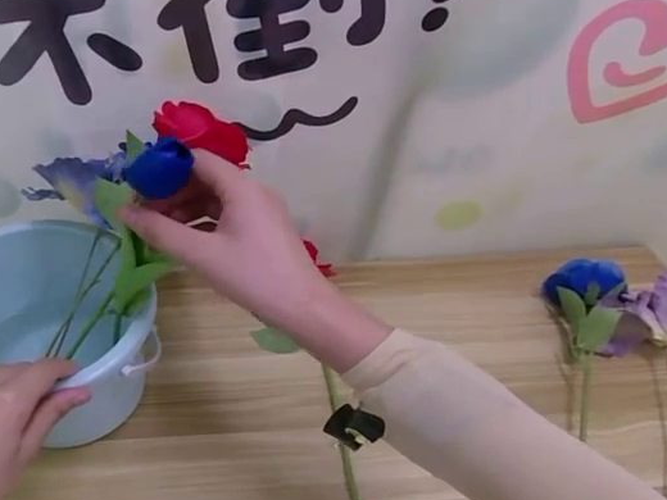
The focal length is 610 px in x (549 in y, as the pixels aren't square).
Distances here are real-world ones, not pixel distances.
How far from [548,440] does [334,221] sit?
1.233 ft

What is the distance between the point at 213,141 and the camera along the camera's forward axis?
41.6 centimetres

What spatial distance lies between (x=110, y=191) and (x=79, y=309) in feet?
0.384

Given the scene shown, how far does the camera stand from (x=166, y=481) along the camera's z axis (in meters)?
0.508

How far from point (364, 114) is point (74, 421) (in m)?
0.391

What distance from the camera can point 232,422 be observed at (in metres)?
0.566

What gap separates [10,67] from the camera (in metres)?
0.442

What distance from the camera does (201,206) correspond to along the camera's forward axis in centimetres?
41.1

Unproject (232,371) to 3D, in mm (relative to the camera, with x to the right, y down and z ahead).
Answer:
(-101, 137, 612)

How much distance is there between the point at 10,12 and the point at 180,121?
14.4 cm

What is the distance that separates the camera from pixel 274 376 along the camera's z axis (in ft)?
2.027

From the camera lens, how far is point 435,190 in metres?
0.673

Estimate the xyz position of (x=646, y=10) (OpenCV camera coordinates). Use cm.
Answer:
(23.0, -19.8, 56.1)

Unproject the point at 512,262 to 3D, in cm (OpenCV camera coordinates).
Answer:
(20.6, 2.1, 79.4)

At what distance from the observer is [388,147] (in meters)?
0.604

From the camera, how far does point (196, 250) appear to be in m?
0.351

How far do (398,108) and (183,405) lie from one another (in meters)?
0.356
